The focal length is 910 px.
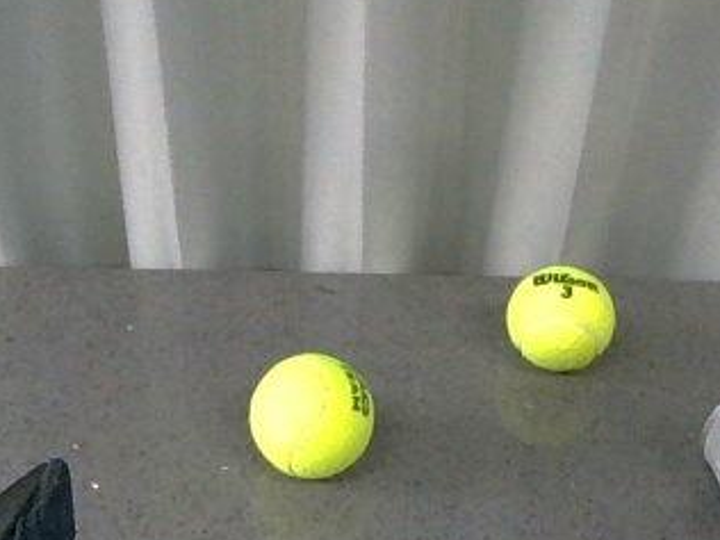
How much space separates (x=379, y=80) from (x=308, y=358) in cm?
22.4

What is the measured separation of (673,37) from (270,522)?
1.415 feet

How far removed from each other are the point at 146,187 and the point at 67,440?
0.710ft

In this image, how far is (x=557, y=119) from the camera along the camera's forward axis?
0.651 m

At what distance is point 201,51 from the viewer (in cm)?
62.0

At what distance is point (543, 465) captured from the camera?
1.703 feet

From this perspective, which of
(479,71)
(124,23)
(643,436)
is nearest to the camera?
(643,436)

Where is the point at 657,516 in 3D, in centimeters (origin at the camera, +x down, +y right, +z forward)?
(13.4, 16.1, 48.8)

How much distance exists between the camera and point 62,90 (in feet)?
2.143

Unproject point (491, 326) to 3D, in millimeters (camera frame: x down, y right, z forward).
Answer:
(41, 94, 653)

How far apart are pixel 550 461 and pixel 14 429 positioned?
0.311m

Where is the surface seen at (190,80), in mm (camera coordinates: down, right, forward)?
(-128, -116, 624)

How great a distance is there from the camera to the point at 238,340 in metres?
0.617

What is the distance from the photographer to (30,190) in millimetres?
684

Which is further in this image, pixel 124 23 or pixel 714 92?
pixel 714 92

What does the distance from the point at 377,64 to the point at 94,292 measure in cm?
26.0

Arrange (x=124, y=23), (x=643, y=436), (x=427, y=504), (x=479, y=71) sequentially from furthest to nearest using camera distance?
(x=479, y=71)
(x=124, y=23)
(x=643, y=436)
(x=427, y=504)

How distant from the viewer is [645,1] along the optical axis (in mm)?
621

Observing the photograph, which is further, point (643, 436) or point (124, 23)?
point (124, 23)

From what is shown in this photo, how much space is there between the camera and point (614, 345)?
641 millimetres

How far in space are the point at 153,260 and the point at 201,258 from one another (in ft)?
0.119

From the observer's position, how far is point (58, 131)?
670 mm

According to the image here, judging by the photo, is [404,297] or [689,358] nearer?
[689,358]
